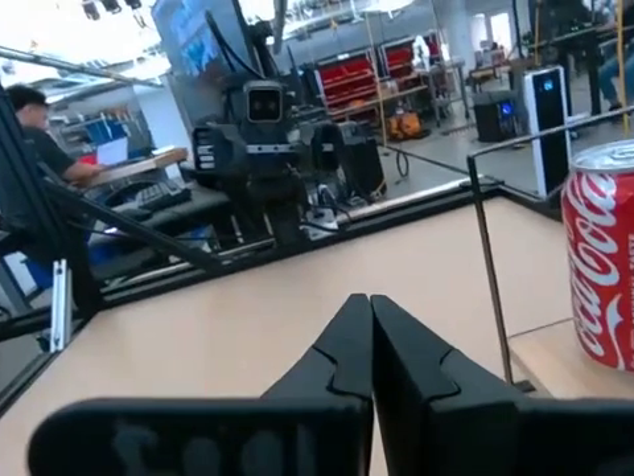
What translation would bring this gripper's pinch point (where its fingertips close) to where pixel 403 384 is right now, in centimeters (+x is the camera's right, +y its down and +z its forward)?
(0.2, 0.5, -3.8)

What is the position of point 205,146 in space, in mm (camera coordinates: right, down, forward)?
(-141, -117, 546)

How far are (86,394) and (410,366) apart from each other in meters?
0.54

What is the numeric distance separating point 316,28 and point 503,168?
86.80 inches

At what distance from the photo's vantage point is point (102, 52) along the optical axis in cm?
372.0

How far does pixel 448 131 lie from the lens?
449.1 cm

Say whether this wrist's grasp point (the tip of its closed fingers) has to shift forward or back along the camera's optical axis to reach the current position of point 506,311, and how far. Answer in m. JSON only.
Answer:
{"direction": "forward", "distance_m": 0.320}

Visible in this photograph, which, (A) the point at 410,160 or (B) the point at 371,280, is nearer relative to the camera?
(B) the point at 371,280

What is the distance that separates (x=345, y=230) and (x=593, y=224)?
1.768 ft

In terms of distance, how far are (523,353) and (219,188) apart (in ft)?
1.35

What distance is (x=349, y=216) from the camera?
78.5 cm

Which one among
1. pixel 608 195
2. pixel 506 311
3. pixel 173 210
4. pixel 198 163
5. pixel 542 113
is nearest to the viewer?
pixel 608 195

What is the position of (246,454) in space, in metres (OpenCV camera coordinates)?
(-0.006, 0.018, 0.035)

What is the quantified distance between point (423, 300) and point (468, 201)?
31.7 cm

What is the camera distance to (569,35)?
12.490 ft

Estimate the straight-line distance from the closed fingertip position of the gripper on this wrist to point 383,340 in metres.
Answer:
0.03

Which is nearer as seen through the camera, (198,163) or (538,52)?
(198,163)

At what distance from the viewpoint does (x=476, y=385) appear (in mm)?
62

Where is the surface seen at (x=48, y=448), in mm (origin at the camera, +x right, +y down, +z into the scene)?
(-22, 17, 35)

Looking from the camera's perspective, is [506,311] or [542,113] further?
[542,113]

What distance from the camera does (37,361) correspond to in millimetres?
623

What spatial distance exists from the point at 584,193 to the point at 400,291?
323mm

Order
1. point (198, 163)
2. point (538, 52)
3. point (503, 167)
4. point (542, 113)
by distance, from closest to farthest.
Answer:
point (198, 163), point (542, 113), point (503, 167), point (538, 52)

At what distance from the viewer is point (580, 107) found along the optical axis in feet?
12.99

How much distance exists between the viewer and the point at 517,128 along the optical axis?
426.0cm

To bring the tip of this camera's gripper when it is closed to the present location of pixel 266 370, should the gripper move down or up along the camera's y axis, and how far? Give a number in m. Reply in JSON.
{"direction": "down", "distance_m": 0.120}

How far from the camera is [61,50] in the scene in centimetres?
367.5
